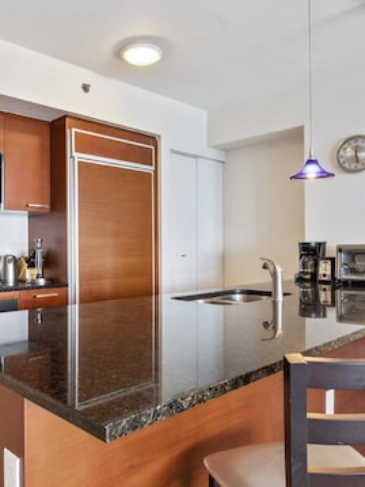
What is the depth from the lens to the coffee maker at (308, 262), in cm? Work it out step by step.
Edges: (312, 241), (309, 282)
Real size across the line of sight: about 32.6 cm
Size in the image = sqrt((312 - 309)^2 + (282 - 241)^2) = 41 px
Focal length: about 430 px
Distance from the camera = focal length * real size / size in the image = 430 * 32.6 / 41 = 341.9 cm
